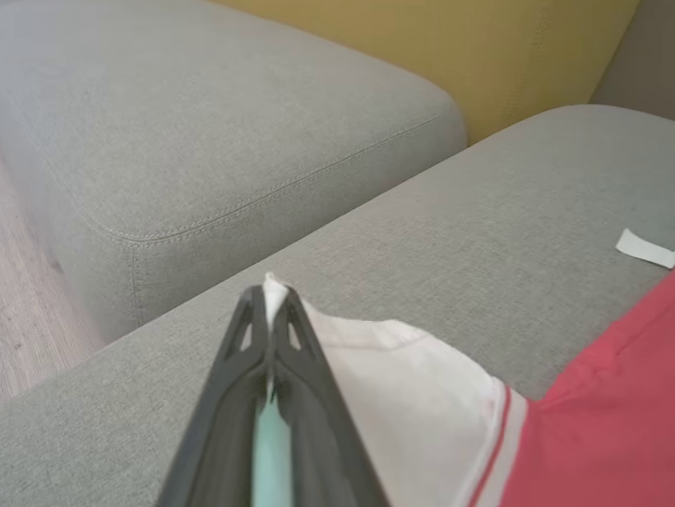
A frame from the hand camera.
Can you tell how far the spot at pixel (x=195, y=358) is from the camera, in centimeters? 22.5 cm
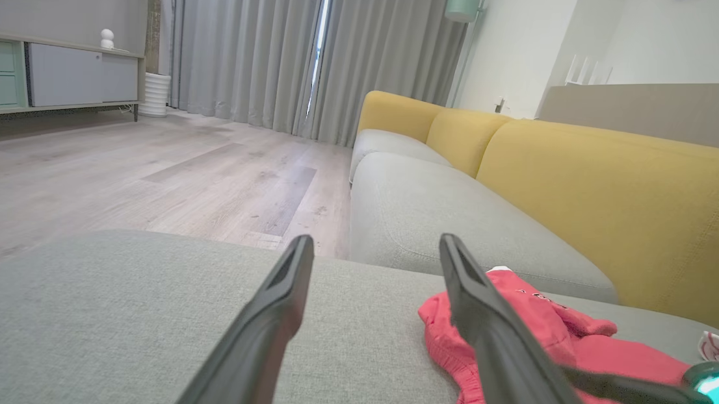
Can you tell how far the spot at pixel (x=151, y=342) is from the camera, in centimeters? 23.7 cm
